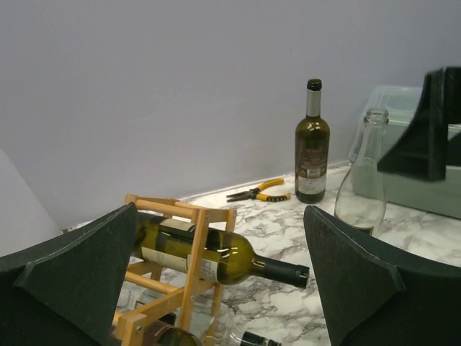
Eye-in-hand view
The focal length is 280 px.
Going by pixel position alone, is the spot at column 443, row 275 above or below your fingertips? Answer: below
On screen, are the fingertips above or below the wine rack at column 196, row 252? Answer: above
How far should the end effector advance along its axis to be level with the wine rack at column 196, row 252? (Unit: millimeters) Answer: 75
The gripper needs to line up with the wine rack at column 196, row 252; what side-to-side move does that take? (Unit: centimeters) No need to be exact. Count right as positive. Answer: -4
